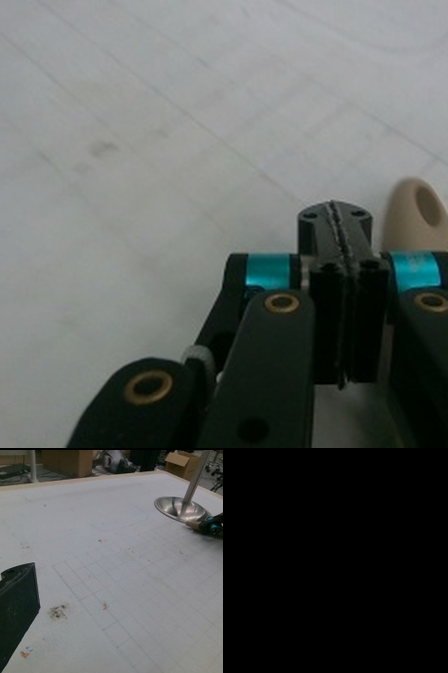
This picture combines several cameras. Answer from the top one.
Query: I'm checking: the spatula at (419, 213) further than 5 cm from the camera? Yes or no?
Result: yes
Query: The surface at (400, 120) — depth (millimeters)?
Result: 141 mm
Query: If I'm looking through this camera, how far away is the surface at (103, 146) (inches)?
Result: 5.8 in
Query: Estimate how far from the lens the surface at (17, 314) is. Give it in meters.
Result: 0.118 m
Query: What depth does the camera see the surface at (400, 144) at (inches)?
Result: 5.3 in
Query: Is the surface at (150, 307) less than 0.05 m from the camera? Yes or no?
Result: no
